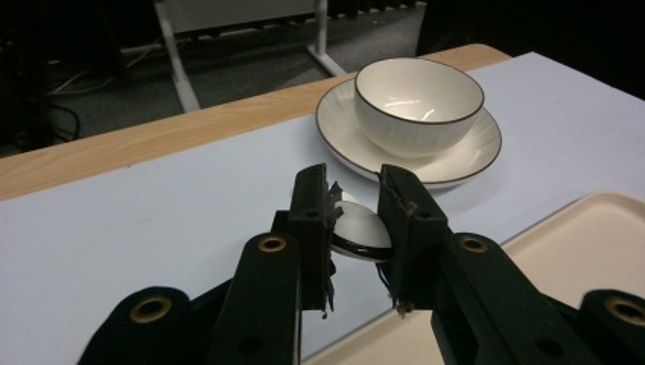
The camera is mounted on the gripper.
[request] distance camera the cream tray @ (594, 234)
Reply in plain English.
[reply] Seen from the camera, the cream tray @ (594, 234) lies at a depth of 27.2 cm.
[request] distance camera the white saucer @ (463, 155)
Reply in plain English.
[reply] Seen from the camera, the white saucer @ (463, 155) lies at a depth of 31.5 cm.
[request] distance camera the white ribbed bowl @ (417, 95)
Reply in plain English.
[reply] Seen from the camera, the white ribbed bowl @ (417, 95) lies at a depth of 34.1 cm.
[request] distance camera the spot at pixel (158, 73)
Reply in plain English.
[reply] Seen from the camera, the spot at pixel (158, 73) lies at a depth of 171.5 cm.
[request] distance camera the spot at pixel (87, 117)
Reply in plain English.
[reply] Seen from the camera, the spot at pixel (87, 117) lies at a depth of 143.4 cm.
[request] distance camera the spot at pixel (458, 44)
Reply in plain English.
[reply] Seen from the camera, the spot at pixel (458, 44) lies at a depth of 134.8 cm.
